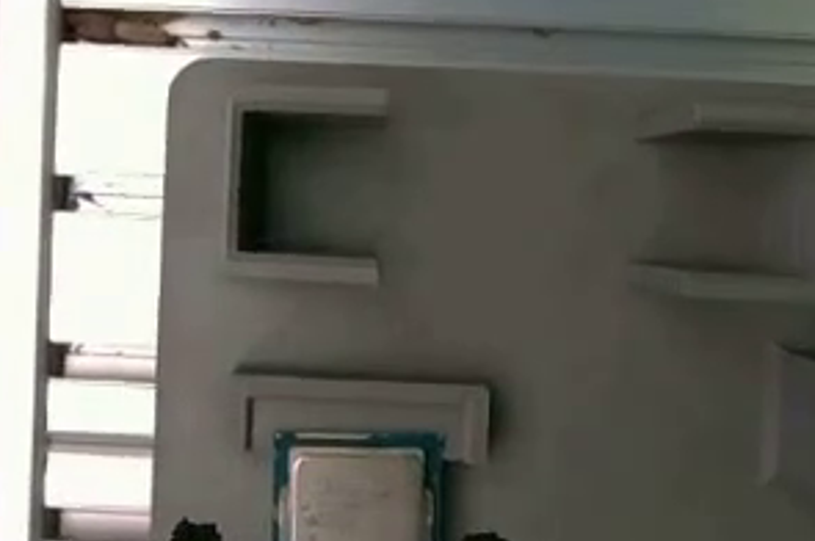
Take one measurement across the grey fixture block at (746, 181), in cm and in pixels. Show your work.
True size: about 3.9 cm
Opposite edges: (740, 300), (750, 104)
Size in the image = sqrt((750 - 740)^2 + (300 - 104)^2) = 196 px
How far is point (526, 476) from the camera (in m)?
0.256
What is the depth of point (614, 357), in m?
0.254
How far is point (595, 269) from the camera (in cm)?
25.3
